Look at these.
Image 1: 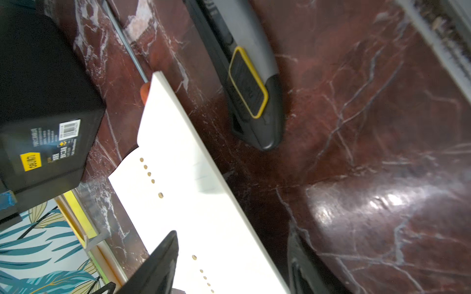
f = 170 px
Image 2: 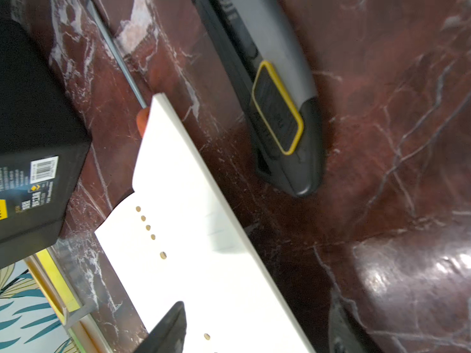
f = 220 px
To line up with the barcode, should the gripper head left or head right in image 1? Left
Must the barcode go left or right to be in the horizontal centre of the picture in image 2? Right
